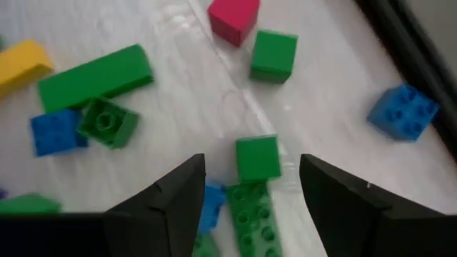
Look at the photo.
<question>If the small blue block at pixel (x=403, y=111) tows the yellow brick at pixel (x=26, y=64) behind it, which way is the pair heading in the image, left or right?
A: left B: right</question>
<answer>B: right</answer>
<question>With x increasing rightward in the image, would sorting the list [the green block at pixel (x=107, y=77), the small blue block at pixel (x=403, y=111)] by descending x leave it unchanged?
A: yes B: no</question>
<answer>B: no</answer>
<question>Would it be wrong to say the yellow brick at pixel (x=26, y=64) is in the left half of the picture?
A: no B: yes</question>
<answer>A: no</answer>
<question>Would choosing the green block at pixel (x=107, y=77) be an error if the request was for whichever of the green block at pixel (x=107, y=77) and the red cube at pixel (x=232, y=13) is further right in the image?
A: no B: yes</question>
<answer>B: yes</answer>
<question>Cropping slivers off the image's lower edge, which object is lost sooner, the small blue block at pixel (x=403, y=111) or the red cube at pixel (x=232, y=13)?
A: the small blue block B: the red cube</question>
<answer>A: the small blue block</answer>
